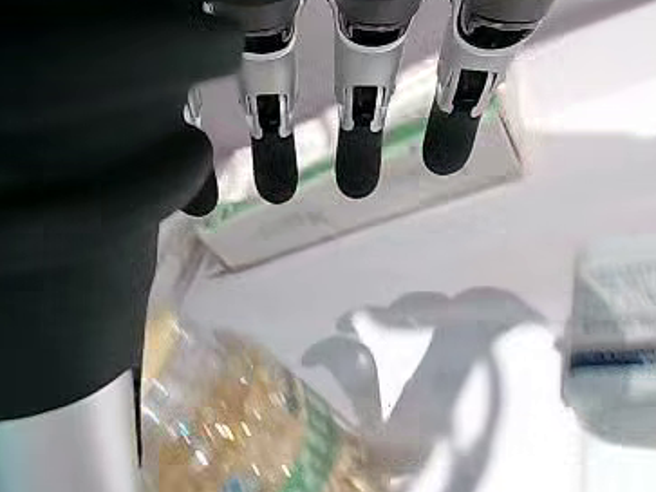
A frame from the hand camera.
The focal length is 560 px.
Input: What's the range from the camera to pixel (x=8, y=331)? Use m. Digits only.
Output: 0.052
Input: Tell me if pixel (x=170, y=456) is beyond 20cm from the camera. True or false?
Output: False
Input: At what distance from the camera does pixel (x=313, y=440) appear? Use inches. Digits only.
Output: 6.0
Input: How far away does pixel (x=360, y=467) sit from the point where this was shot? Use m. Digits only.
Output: 0.168
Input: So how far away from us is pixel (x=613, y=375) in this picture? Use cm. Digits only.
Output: 12.4
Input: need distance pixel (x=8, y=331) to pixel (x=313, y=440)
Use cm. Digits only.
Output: 11.3
